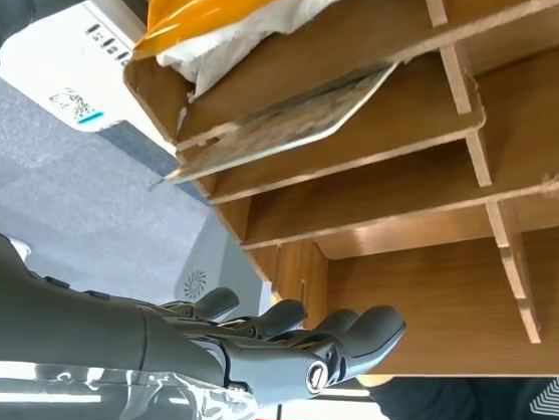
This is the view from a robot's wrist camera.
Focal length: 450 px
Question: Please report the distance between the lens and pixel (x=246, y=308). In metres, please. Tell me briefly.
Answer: 1.335 meters or so.

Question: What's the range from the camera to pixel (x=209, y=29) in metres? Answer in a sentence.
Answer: It's about 0.140 meters away.

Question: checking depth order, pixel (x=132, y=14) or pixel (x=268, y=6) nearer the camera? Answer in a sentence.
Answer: Pixel (x=268, y=6) is in front.

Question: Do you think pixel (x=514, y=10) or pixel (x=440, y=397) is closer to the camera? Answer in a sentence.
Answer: The nearer one is pixel (x=514, y=10).

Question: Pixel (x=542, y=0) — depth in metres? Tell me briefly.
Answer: Around 0.103 meters.

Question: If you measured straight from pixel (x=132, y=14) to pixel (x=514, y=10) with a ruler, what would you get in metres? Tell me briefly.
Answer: roughly 0.142 meters

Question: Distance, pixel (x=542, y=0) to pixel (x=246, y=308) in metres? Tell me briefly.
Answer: roughly 1.289 meters

